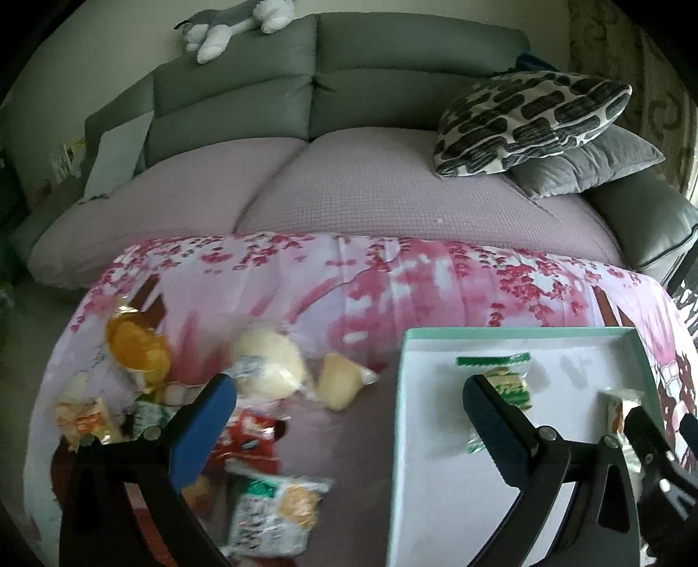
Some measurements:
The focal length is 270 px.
Which is nearer to us in this shot, the spot at pixel (489,300) or the spot at pixel (385,229)?
spot at pixel (489,300)
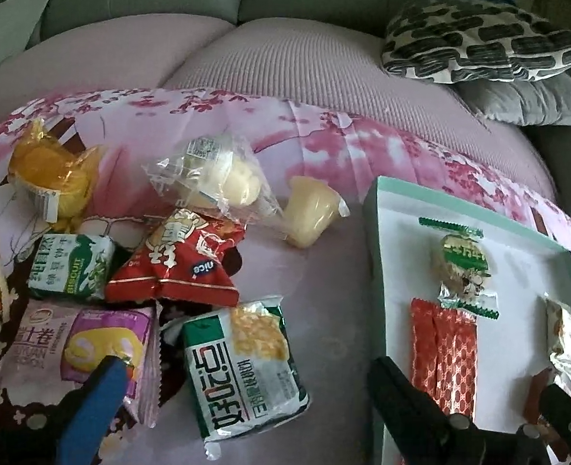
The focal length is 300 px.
Which is nearer to us in this shot, the spot at pixel (141,151) or the spot at pixel (31,110)?
spot at pixel (141,151)
